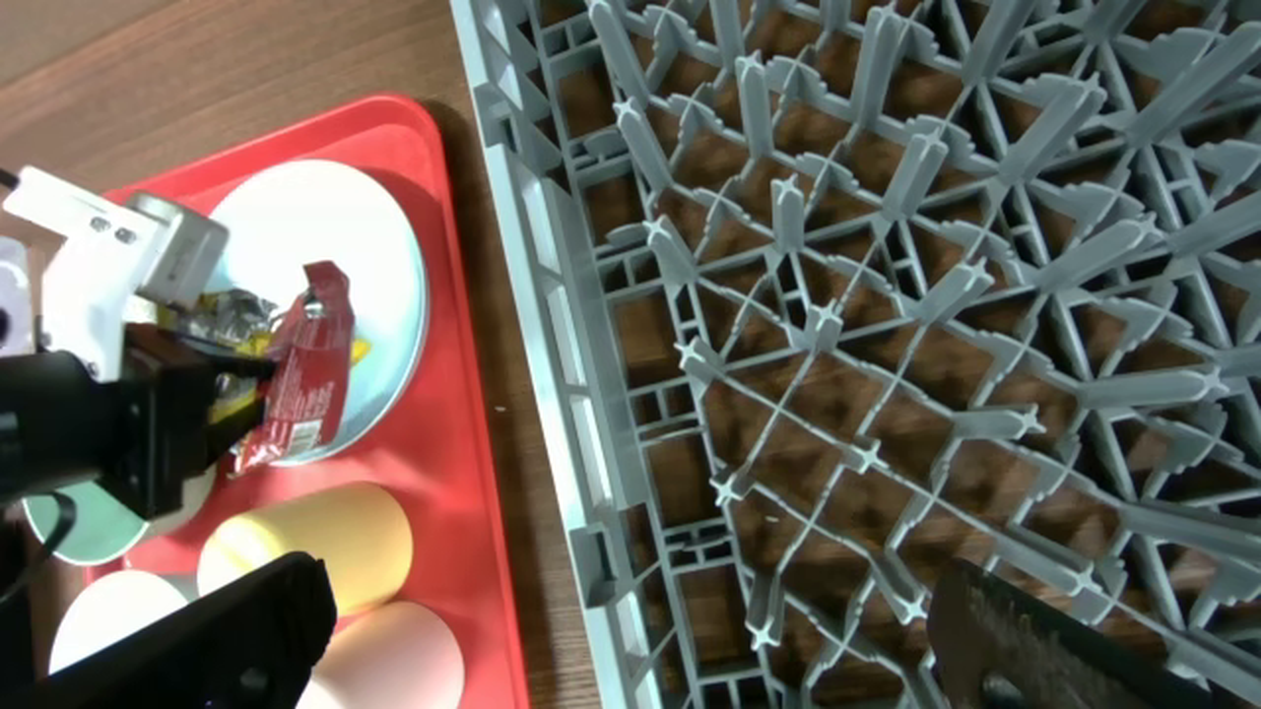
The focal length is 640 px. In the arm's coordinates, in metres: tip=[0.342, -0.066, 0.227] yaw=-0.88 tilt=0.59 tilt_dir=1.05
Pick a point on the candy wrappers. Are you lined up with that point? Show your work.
Candy wrappers: pixel (302, 375)
Where the gripper would land: (730, 482)
Error right in the image: about -0.216 m
Error up in the image: about 0.051 m
Image right, in the arm's axes = (cos(yaw), sin(yaw)) = (cos(-0.88), sin(-0.88)) = (0.637, -0.771)
Image up, in the arm's axes = (-sin(yaw), cos(yaw)) = (0.771, 0.637)
Move = error right * image right + error up * image up = -0.216 * (0.637, -0.771) + 0.051 * (0.771, 0.637) = (-0.098, 0.199) m
Target = tip + move = (0.342, -0.066) + (-0.098, 0.199) = (0.244, 0.133) m
Distance to move = sqrt((-0.098)^2 + 0.199^2) = 0.222 m
Lined up (within 0.02 m)? 0.222 >= 0.02, so no
